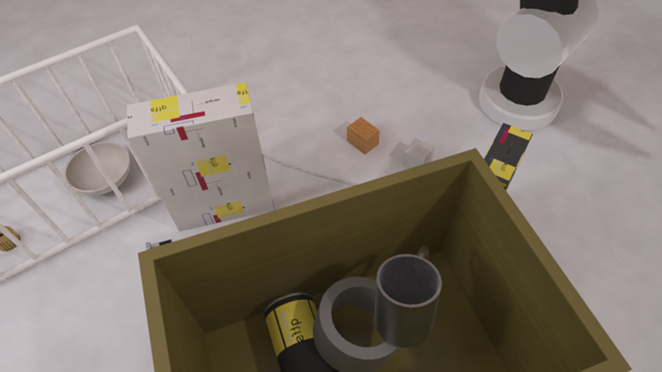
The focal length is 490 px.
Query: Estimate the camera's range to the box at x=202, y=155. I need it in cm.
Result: 63.1 cm.
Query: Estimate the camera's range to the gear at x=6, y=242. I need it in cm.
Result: 72.8 cm.
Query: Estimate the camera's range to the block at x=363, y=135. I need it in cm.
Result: 81.0 cm.
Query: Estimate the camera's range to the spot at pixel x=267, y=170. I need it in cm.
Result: 81.9 cm.
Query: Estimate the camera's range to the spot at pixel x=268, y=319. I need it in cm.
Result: 61.5 cm.
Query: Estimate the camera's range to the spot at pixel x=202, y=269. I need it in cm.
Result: 52.5 cm.
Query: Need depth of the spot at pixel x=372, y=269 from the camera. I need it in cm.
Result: 68.2 cm.
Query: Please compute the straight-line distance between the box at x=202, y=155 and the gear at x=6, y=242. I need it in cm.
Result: 35.7 cm.
